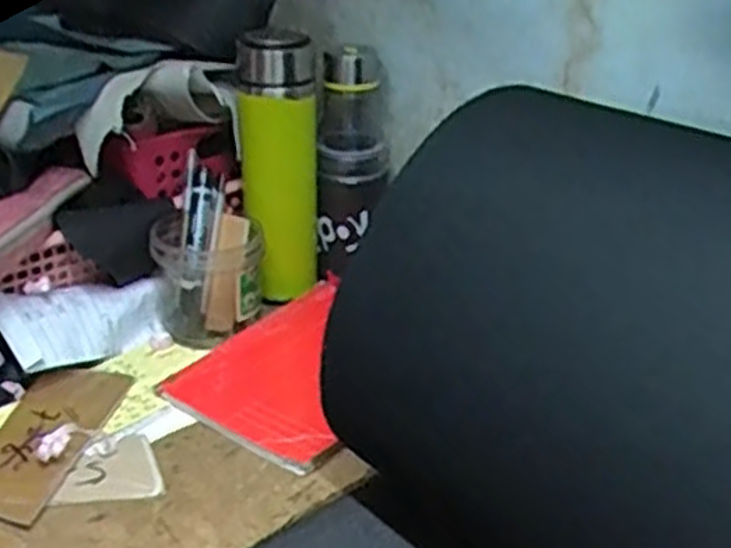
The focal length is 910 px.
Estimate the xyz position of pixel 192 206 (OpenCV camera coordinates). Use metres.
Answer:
(-0.141, -0.055, 0.737)

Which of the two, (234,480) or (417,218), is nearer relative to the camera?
(417,218)

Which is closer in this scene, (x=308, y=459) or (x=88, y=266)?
(x=308, y=459)

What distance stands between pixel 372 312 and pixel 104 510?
227 mm

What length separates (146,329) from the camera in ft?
2.408

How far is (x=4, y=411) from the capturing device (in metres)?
0.651

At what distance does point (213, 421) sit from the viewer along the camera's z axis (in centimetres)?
66.2

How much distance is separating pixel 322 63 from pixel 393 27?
6.7 centimetres

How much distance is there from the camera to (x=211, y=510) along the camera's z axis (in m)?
0.570

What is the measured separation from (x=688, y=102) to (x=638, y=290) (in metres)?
0.159

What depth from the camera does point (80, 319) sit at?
70.5 cm

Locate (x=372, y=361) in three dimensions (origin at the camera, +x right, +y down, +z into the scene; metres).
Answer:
(0.004, 0.049, 0.511)

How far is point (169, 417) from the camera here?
652 mm

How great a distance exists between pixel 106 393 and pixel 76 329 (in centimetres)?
5.6

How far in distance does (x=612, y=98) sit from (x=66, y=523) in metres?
0.451

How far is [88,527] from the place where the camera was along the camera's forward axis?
0.554 meters

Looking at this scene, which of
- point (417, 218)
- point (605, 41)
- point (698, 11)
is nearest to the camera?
point (417, 218)

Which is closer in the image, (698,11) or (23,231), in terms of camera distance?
(698,11)

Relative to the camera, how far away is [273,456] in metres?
0.610

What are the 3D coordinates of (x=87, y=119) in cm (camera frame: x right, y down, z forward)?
(-21.6, -12.0, 70.3)

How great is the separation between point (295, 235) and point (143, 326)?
15.2 centimetres

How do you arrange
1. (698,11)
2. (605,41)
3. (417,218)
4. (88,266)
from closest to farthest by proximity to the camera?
(417,218), (698,11), (605,41), (88,266)

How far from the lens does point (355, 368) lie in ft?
1.684
